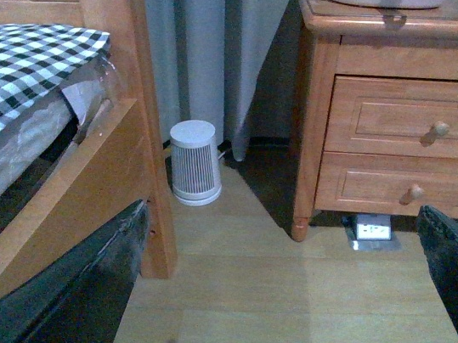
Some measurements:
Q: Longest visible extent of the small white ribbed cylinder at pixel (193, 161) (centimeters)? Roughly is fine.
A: about 22 cm
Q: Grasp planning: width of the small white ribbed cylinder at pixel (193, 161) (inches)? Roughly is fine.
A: about 5 in
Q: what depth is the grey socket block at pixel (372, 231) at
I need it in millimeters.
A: about 759 mm
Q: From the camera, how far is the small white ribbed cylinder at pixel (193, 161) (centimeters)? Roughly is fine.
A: about 83 cm
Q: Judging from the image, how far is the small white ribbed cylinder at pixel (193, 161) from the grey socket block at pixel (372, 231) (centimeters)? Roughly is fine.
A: about 45 cm
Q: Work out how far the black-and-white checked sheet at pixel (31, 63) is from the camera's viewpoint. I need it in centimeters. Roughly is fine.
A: about 31 cm
